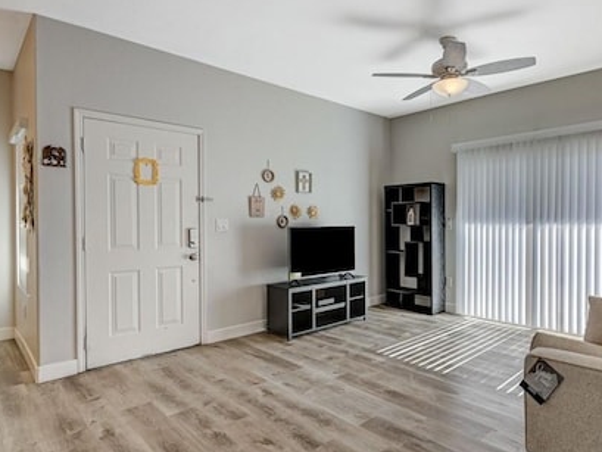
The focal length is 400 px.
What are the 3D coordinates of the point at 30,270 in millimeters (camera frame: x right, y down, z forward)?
(-2246, 374, 3831)

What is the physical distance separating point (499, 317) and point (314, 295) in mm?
2292

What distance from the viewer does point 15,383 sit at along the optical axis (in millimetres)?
3498

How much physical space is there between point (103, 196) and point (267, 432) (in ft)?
8.04

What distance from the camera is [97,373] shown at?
3.60 metres

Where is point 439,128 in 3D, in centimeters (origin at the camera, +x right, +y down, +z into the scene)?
(193, -135, 522)

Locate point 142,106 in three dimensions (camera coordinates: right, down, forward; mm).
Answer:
(-1396, -1088, 3906)

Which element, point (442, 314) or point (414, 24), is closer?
point (414, 24)

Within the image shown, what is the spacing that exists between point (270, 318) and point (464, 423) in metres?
2.65

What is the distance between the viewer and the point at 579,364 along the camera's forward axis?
4.88 feet

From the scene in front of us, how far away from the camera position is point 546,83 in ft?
13.2

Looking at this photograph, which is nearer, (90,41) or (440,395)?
(440,395)

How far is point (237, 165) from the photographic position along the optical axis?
448cm

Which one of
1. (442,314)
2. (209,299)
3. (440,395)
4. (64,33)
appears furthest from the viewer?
(442,314)

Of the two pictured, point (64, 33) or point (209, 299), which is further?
point (209, 299)

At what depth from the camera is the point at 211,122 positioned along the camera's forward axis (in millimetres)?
4294

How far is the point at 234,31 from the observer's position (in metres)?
3.44

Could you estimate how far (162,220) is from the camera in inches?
158

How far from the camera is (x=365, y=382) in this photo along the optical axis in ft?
10.0

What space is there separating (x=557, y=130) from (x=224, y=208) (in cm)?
367

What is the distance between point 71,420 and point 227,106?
3.04 meters

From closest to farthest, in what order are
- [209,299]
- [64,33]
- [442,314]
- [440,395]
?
[440,395]
[64,33]
[209,299]
[442,314]

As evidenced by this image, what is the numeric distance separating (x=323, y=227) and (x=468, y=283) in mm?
2035
